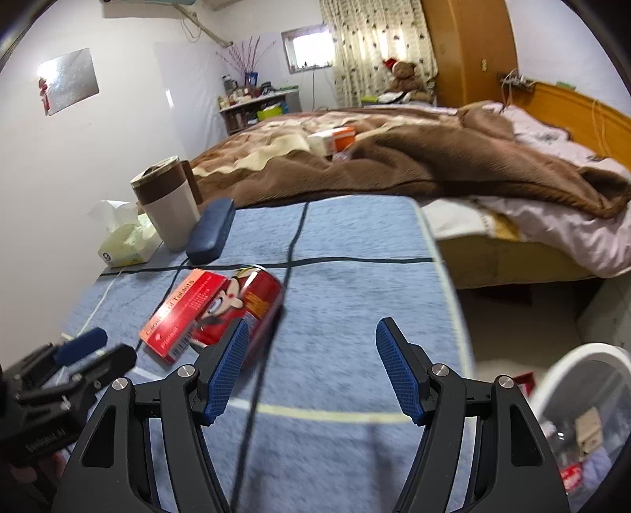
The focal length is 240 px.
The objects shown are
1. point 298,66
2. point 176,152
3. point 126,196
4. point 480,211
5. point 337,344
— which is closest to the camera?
point 337,344

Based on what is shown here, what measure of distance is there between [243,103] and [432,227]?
222.3cm

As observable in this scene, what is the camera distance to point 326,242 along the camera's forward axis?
0.283 m

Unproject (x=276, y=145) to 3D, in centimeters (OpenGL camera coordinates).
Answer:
(-10.5, 37.3, -71.3)

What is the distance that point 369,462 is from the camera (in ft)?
0.364

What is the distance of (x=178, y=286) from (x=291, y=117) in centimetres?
160.8

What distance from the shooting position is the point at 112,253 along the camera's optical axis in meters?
0.331

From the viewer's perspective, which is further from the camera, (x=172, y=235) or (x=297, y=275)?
(x=172, y=235)

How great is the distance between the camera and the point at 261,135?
3.474ft

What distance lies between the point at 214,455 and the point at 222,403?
0.364ft

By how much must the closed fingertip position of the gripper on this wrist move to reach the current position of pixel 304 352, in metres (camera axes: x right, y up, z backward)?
(-0.005, -0.036, -0.055)

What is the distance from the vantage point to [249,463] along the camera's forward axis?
12.1cm

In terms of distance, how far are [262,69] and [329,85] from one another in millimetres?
735

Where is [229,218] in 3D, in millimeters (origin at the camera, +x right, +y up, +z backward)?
(-123, 67, -358)

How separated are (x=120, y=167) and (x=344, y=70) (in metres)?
2.101

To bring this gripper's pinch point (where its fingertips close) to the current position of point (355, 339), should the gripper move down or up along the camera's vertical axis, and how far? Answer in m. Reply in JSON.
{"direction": "down", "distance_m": 0.025}

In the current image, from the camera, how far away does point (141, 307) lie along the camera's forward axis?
10.31 inches

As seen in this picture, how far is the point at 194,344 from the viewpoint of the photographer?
160mm

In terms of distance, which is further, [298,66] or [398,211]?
[298,66]

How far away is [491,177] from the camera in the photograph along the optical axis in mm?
400

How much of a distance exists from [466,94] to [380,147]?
1.477m

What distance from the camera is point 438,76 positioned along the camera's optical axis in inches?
60.29

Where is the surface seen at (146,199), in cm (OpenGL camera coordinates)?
(-23.4, 9.0, -28.5)

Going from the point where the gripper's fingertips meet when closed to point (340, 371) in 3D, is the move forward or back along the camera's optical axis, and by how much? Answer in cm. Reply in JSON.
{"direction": "forward", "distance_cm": 3.7}

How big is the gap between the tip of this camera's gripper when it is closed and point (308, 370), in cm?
6.2

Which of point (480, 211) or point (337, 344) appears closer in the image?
point (337, 344)

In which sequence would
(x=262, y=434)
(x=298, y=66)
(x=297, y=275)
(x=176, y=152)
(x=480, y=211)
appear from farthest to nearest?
(x=298, y=66), (x=176, y=152), (x=480, y=211), (x=297, y=275), (x=262, y=434)
